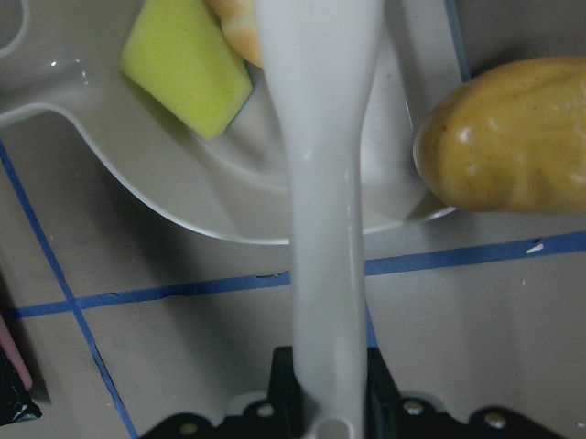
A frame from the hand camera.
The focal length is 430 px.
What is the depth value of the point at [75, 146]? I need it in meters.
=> 0.291
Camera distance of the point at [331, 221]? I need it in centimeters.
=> 12.6
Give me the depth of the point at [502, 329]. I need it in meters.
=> 0.234
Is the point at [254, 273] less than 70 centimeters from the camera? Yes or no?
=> yes
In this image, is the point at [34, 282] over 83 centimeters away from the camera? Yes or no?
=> no
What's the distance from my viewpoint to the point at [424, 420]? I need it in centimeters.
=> 10.7
